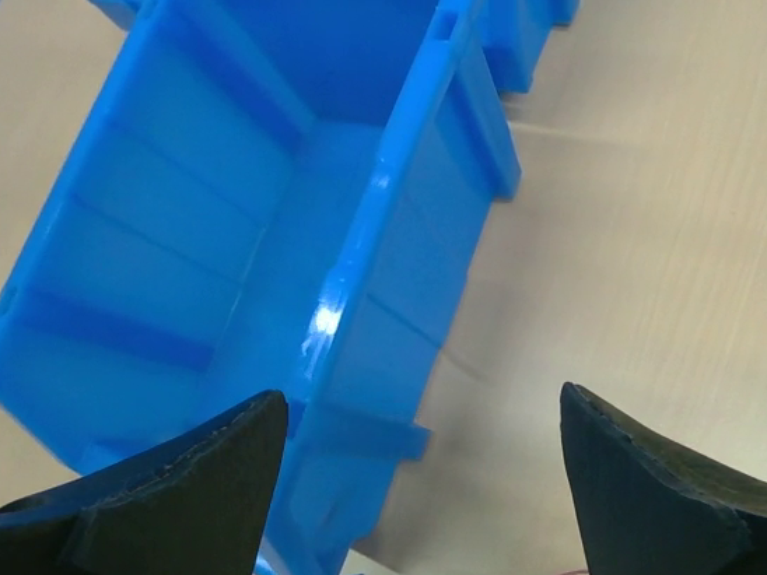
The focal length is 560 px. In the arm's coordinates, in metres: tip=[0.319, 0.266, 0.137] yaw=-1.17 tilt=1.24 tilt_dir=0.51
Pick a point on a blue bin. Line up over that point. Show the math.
Blue bin: pixel (262, 218)
Spot straight below the gripper: (509, 451)
Gap right in the picture ≈ -0.134 m
Gap up in the picture ≈ 0.136 m
Picture right, in the arm's axes = (cos(yaw), sin(yaw)) = (cos(-1.17), sin(-1.17)) = (0.390, -0.921)
Picture up, in the arm's axes = (-sin(yaw), cos(yaw)) = (0.921, 0.390)
Move = gap right × picture right + gap up × picture up = -0.134 × (0.390, -0.921) + 0.136 × (0.921, 0.390) = (0.073, 0.176) m
Target = tip + move = (0.319, 0.266) + (0.073, 0.176) = (0.392, 0.442) m
Length of the move = √(0.073² + 0.176²) = 0.191 m
Already lined up (within 0.02 m)? 0.191 ≥ 0.02, so no
